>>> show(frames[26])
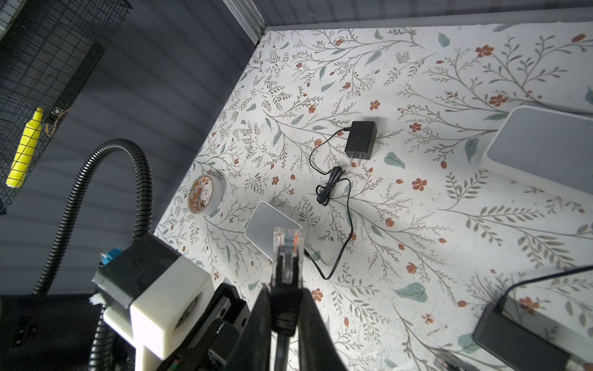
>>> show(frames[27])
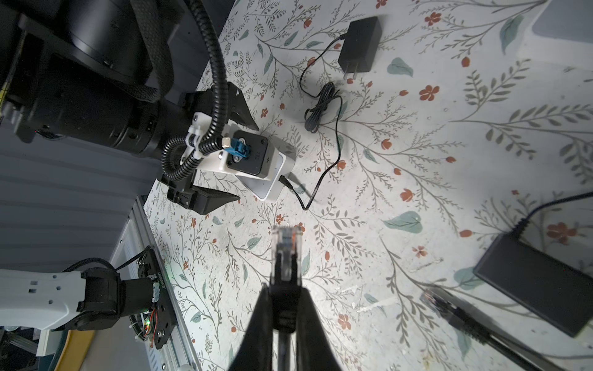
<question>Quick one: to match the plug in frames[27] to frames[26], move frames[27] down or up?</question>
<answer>down</answer>
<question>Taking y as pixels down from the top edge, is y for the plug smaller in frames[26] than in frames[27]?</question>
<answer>no</answer>
